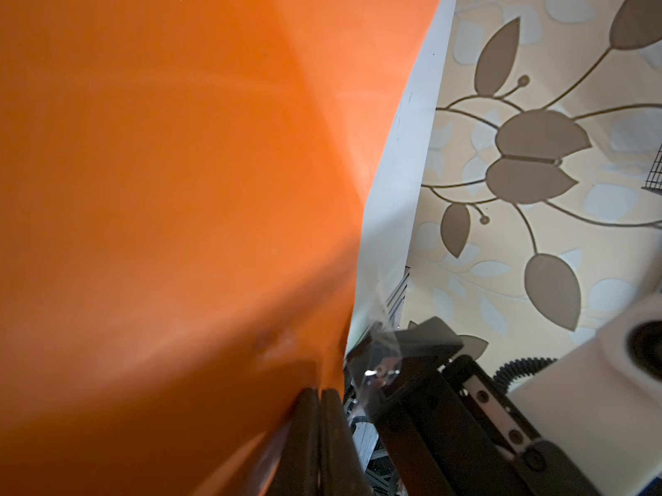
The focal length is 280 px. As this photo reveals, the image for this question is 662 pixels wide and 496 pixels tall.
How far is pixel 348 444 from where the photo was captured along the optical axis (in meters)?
0.07

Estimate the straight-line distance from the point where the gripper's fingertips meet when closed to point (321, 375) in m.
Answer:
0.01

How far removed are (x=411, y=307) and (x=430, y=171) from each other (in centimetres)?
31.0

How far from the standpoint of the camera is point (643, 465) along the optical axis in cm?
11.2

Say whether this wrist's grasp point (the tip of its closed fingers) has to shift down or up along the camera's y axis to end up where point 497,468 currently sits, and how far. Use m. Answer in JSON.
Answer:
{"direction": "down", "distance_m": 0.046}

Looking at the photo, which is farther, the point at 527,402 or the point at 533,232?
the point at 533,232

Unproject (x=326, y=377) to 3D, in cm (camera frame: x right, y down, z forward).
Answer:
(-0.2, 4.8, 11.1)

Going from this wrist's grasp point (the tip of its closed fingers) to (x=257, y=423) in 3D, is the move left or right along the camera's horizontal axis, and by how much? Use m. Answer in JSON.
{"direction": "left", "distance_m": 0.018}

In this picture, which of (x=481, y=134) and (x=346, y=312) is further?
(x=481, y=134)

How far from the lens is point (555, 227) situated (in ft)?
1.67

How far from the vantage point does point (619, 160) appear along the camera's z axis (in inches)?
17.57

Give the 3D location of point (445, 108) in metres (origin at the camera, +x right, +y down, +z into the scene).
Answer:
(0.222, -0.254, 0.545)

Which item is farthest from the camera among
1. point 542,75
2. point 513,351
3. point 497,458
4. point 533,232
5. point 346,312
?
point 513,351

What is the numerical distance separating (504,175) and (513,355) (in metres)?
0.35

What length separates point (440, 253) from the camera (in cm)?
62.5

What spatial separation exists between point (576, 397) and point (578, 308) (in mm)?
522

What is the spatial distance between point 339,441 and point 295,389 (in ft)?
0.10

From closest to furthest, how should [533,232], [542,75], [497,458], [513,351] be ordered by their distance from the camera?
1. [497,458]
2. [542,75]
3. [533,232]
4. [513,351]

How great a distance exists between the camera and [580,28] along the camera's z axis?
1.407 feet

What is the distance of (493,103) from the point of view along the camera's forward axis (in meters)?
0.51

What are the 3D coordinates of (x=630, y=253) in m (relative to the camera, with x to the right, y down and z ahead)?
(0.488, 0.008, 0.469)

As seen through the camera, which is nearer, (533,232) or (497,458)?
(497,458)

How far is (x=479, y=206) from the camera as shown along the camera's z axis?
0.56m

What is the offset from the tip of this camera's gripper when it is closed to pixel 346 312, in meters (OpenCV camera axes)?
(0.011, -0.026, 0.020)

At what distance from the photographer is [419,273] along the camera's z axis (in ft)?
2.17

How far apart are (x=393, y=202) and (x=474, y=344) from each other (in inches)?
16.98

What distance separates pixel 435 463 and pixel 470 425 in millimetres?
25
